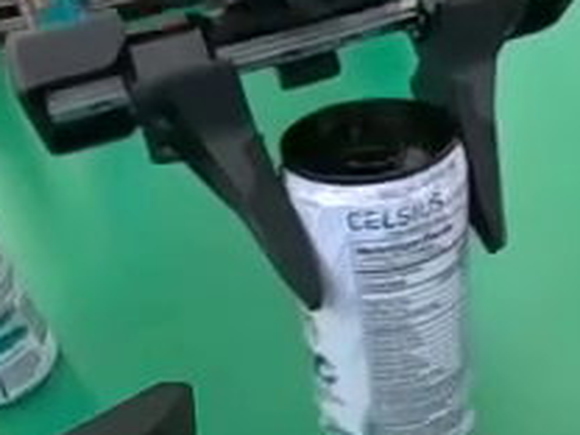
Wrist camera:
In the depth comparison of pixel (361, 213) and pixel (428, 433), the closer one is pixel (361, 213).
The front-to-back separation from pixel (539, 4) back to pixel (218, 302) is 0.215 metres.
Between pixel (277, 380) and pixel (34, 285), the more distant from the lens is pixel (34, 285).
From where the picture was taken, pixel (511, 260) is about 0.461 metres away.
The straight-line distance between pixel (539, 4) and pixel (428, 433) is 0.144 metres.
